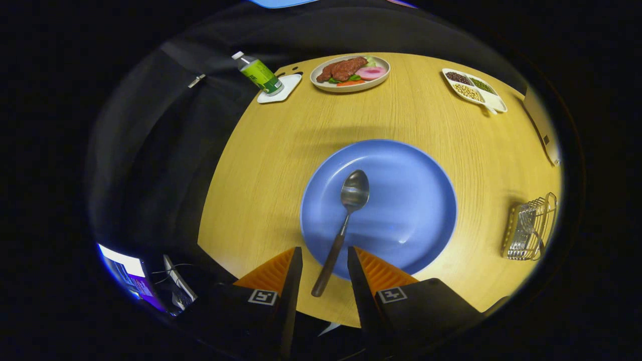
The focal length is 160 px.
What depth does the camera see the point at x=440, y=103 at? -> Around 22.4 cm
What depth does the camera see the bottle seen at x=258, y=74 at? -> Around 33.0 cm
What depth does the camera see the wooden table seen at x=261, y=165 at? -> Around 33.8 cm
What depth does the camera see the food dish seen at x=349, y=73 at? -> Around 30.4 cm
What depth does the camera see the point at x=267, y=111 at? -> Around 40.8 cm
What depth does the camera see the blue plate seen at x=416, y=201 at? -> Around 19.6 cm
